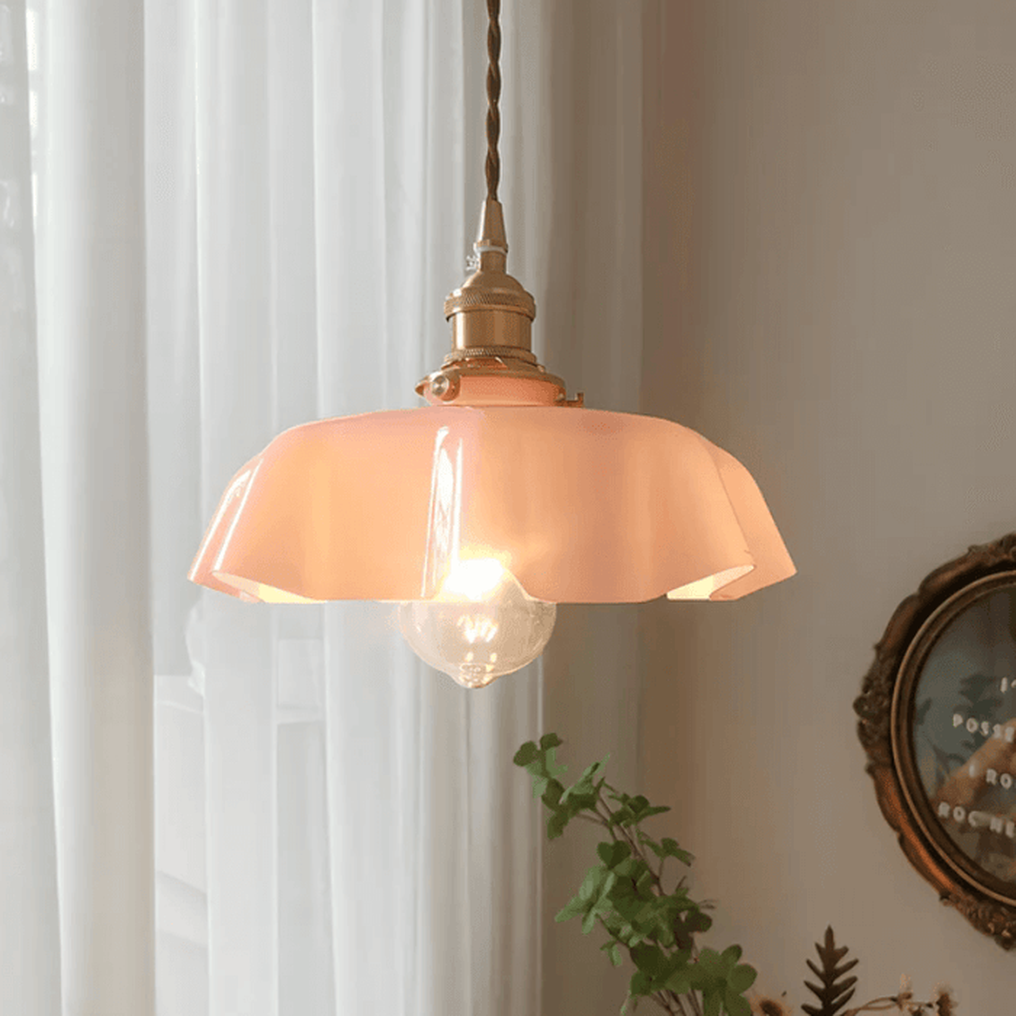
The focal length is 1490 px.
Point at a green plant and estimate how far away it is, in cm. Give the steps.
Location: (639, 894)
Endpoints: (540, 740), (717, 1013)
Span in pixels = sqrt((717 - 540)^2 + (1013 - 740)^2) = 325 px
Actual span ≈ 20.5 cm
Depth = focal length * actual span / span in pixels = 1490 * 20.5 / 325 = 94.0 cm
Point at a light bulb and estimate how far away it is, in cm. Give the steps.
Location: (478, 624)
Endpoints: (402, 629), (556, 616)
Span in pixels = sqrt((556 - 402)^2 + (629 - 616)^2) = 155 px
Actual span ≈ 7.1 cm
Depth = focal length * actual span / span in pixels = 1490 * 7.1 / 155 = 68.3 cm
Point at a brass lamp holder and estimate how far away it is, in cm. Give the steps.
Location: (492, 334)
Endpoints: (486, 199), (495, 404)
Span in pixels = sqrt((495 - 486)^2 + (404 - 199)^2) = 205 px
Actual span ≈ 9.3 cm
Depth = focal length * actual span / span in pixels = 1490 * 9.3 / 205 = 67.6 cm
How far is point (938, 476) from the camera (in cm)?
108.0
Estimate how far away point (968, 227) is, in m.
1.06
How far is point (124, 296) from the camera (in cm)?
88.8
